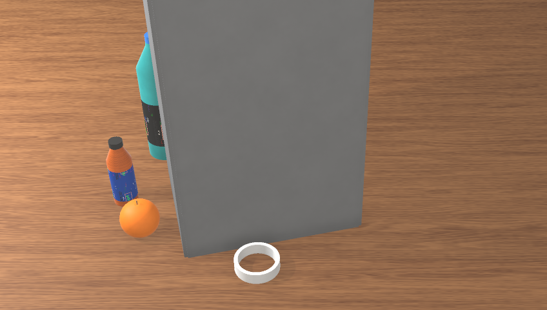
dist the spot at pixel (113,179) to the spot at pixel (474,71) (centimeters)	105
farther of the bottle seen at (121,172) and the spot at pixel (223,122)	bottle seen at (121,172)
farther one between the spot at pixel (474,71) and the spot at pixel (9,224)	spot at pixel (474,71)
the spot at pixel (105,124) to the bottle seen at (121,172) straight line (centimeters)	35
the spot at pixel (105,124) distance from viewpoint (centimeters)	187
